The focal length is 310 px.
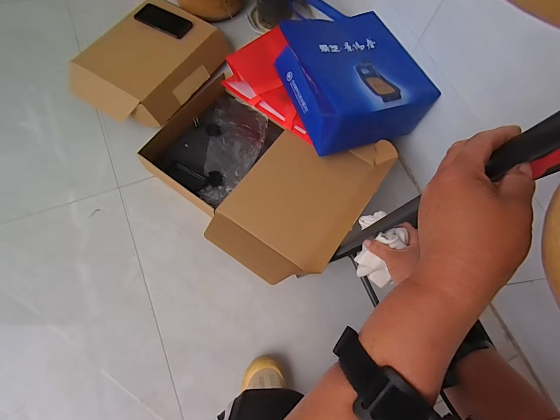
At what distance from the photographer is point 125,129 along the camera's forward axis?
824mm

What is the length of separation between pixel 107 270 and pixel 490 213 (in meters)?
0.781

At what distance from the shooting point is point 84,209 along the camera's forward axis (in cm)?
78.5

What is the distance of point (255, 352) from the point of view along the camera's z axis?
711 mm

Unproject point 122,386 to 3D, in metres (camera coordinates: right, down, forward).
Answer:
(-0.337, 0.377, 0.657)

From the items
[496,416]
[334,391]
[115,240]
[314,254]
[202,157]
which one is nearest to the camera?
[334,391]

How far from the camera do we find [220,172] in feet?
2.758

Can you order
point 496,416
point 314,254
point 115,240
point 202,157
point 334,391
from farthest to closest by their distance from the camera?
point 202,157, point 115,240, point 314,254, point 496,416, point 334,391

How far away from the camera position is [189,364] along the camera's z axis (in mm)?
693

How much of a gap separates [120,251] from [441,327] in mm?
753

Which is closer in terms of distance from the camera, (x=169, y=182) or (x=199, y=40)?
(x=169, y=182)

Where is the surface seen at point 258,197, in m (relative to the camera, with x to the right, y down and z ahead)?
(-0.054, -0.030, 0.770)

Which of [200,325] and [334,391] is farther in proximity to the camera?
[200,325]

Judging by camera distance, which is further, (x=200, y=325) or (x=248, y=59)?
(x=248, y=59)

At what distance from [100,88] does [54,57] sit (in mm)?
297

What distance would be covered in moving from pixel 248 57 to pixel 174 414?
0.862m

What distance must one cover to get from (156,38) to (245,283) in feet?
2.470

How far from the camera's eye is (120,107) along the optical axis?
2.686 feet

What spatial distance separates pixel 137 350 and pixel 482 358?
2.165 feet

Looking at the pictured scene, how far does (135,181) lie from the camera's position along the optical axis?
83.1 centimetres

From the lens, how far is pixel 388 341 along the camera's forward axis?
0.628ft

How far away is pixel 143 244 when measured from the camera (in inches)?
30.42

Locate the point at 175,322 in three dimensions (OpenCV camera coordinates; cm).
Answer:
(-24.4, 26.3, 71.7)
